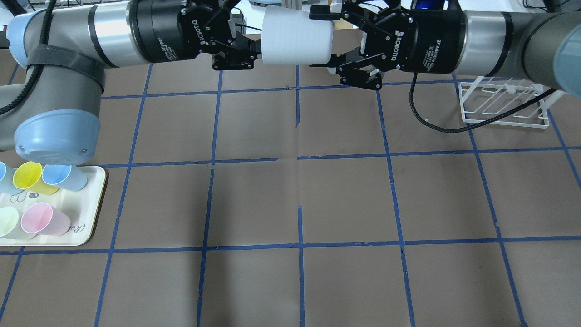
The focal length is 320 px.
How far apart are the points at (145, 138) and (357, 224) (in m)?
0.660
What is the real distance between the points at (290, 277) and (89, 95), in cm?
57.1
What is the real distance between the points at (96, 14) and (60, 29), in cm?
4.4
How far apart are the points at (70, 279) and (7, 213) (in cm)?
23.5
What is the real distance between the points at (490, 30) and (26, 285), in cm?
107.3
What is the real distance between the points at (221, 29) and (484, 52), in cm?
31.2
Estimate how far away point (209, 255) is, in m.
0.788
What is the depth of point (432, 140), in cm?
88.2
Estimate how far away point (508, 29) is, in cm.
35.3
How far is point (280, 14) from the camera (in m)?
0.383
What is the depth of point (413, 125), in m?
0.900
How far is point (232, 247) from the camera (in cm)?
79.4
